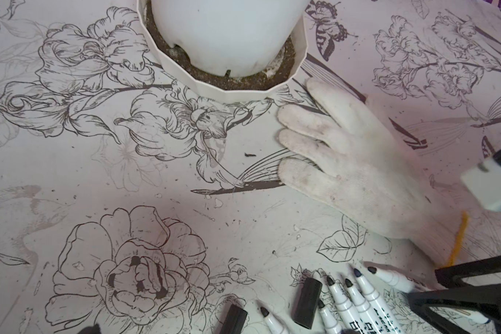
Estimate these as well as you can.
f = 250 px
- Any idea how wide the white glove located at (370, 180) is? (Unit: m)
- Approximately 0.094 metres.
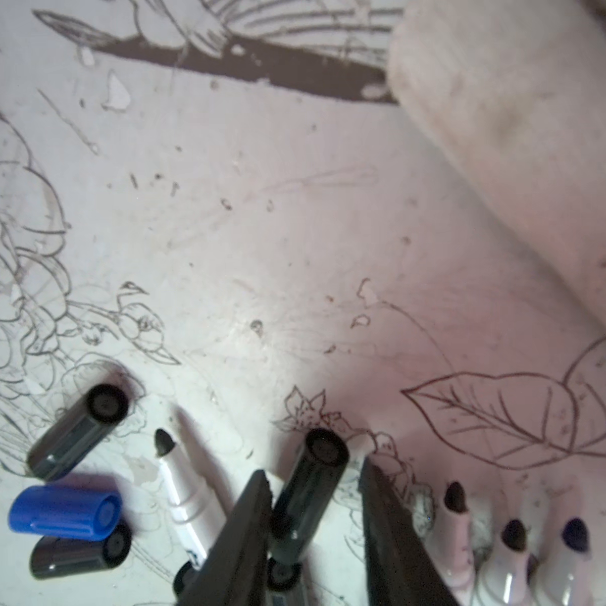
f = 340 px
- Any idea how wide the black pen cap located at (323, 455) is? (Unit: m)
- Approximately 0.012 metres.
